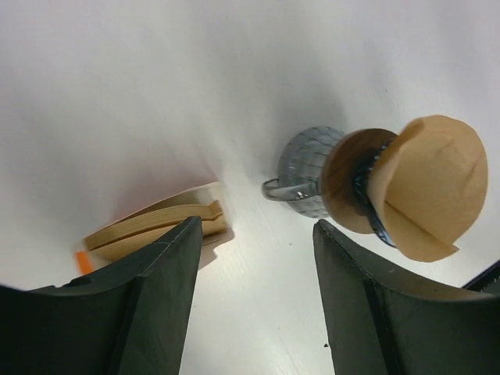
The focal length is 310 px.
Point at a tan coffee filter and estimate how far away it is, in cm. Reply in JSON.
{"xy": [427, 185], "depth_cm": 23.3}
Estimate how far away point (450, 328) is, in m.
0.048
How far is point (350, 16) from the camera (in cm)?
36.4
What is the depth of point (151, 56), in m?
0.308
